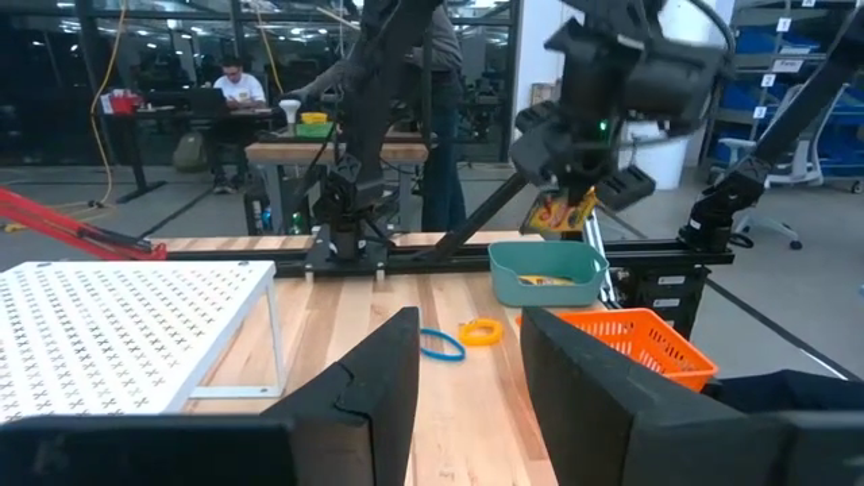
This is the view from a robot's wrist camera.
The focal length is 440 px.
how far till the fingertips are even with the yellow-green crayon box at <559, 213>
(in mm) About 378 millimetres
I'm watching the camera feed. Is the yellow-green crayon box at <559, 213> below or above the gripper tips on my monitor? Above
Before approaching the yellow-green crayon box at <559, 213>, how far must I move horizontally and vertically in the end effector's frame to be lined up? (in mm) 128 millimetres to the right, then 77 millimetres down
